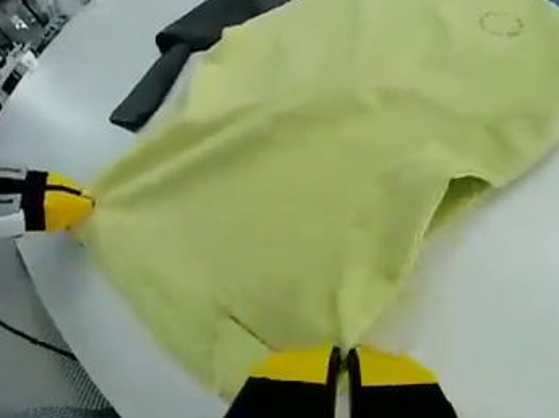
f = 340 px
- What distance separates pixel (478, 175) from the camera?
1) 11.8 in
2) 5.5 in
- 2) 5.5 in
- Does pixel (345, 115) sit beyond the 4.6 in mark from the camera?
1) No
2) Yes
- 2) Yes
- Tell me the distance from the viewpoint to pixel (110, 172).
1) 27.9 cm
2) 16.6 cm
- 1) 27.9 cm
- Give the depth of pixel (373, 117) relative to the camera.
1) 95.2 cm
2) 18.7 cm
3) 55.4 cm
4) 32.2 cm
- 2) 18.7 cm
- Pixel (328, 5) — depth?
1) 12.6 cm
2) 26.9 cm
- 2) 26.9 cm
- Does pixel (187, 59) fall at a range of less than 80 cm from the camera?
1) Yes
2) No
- 1) Yes
